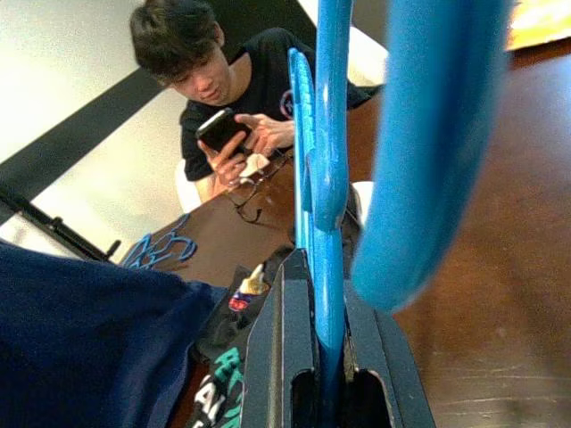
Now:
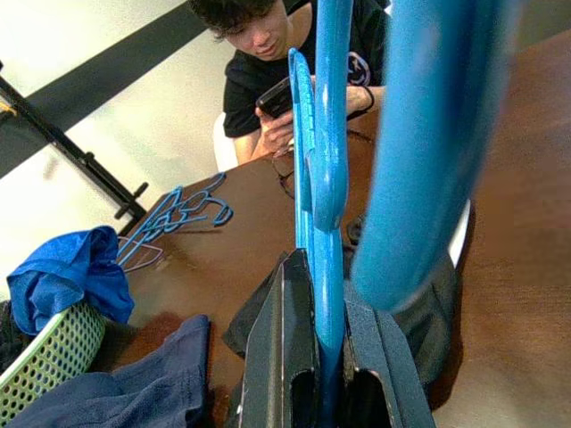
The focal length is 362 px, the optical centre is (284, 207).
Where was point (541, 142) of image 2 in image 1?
hidden
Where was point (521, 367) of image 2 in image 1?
[420, 309]
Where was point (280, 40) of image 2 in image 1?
[223, 85]
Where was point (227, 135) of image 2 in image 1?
[188, 179]
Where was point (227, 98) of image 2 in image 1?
[185, 145]
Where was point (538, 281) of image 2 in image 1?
hidden
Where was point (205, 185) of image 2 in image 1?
[172, 228]
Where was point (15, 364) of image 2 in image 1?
out of view
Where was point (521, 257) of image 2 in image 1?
hidden
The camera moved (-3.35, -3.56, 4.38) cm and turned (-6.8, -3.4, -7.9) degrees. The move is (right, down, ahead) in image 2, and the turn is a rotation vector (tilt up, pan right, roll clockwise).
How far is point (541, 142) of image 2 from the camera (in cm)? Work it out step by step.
Match in image 1: hidden, so can't triangulate
Depth: about 31.2 cm
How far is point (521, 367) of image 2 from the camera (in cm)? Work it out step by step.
Match in image 1: (420, 309)
Lens distortion: small
Corrected for the turn = (420, 309) rotated by (6.8, 3.4, 7.9) degrees = (428, 285)
Shift in x = 428 - 521 = -93 px
Pixels from centre = 428 - 284 = 144 px
Depth = (focal length * move right - pixels from centre * move ahead) / shift = (362 * (-3.35) - 144 * 4.38) / (-93) = (-1212.7 - 630.72) / (-93) = -1843.42 / (-93) = 19.8 cm
